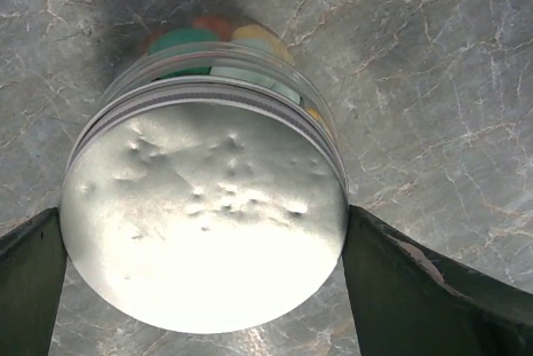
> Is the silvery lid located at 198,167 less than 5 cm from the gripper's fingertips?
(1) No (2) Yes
2
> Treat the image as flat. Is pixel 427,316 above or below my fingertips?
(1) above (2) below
2
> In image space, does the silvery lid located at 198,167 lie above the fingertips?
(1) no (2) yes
2
